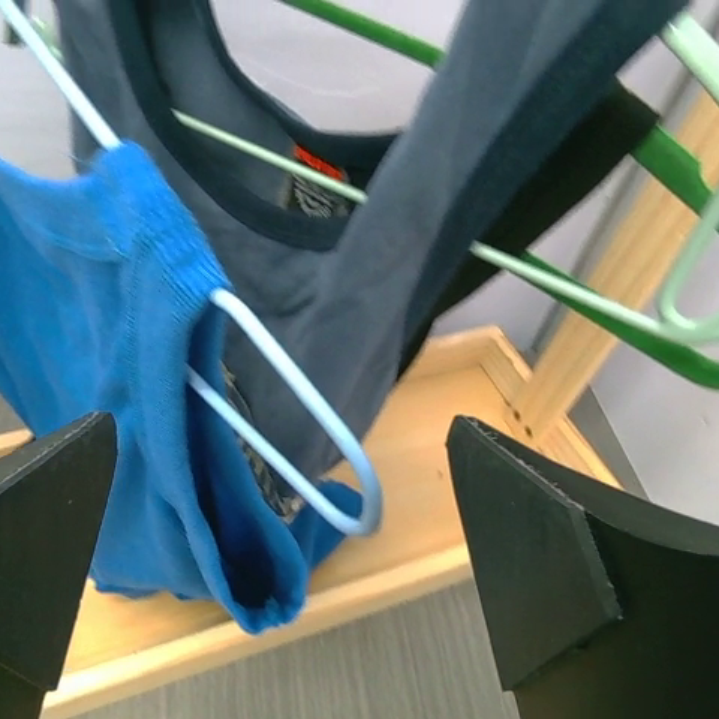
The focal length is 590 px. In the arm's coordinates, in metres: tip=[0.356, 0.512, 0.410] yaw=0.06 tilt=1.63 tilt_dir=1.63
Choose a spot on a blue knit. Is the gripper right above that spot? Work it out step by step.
Blue knit: at (89, 273)
Going straight down, the gripper lands at: (246, 629)
Offset right in the picture ≈ -0.060 m
Offset up in the picture ≈ 0.053 m
Picture right, in the arm's axes = (cos(yaw), sin(yaw)) = (cos(0.06), sin(0.06)) = (0.998, 0.060)
Picture up, in the arm's axes = (-sin(yaw), cos(yaw)) = (-0.060, 0.998)
Move = offset right × picture right + offset up × picture up = -0.060 × (0.998, 0.060) + 0.053 × (-0.060, 0.998) = (-0.063, 0.049) m
Goal = tip + move = (0.356, 0.512) + (-0.063, 0.049) = (0.293, 0.561) m
Length of the move = √((-0.063)² + 0.049²) = 0.080 m
Lined up (within 0.02 m)? 0.080 ≥ 0.02, so no
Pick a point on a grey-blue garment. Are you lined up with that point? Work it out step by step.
Grey-blue garment: at (342, 285)
Going straight down, the gripper lands at: (246, 629)
Offset right in the picture ≈ 0.025 m
Offset up in the picture ≈ 0.084 m
Picture right, in the arm's axes = (cos(yaw), sin(yaw)) = (cos(0.06), sin(0.06)) = (0.998, 0.060)
Picture up, in the arm's axes = (-sin(yaw), cos(yaw)) = (-0.060, 0.998)
Move = offset right × picture right + offset up × picture up = 0.025 × (0.998, 0.060) + 0.084 × (-0.060, 0.998) = (0.020, 0.085) m
Goal = tip + move = (0.356, 0.512) + (0.020, 0.085) = (0.376, 0.597) m
Length of the move = √(0.020² + 0.085²) = 0.087 m
Lined up (within 0.02 m)? 0.087 ≥ 0.02, so no
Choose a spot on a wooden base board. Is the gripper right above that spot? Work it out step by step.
Wooden base board: at (132, 644)
Going straight down, the gripper lands at: (246, 629)
Offset right in the picture ≈ -0.081 m
Offset up in the picture ≈ 0.064 m (measured in the arm's xy plane; from this camera angle, the point appears below the landing spot)
Picture right, in the arm's axes = (cos(yaw), sin(yaw)) = (cos(0.06), sin(0.06)) = (0.998, 0.060)
Picture up, in the arm's axes = (-sin(yaw), cos(yaw)) = (-0.060, 0.998)
Move = offset right × picture right + offset up × picture up = -0.081 × (0.998, 0.060) + 0.064 × (-0.060, 0.998) = (-0.085, 0.059) m
Goal = tip + move = (0.356, 0.512) + (-0.085, 0.059) = (0.271, 0.571) m
Length of the move = √((-0.085)² + 0.059²) = 0.103 m
Lined up (within 0.02 m)? 0.103 ≥ 0.02, so no
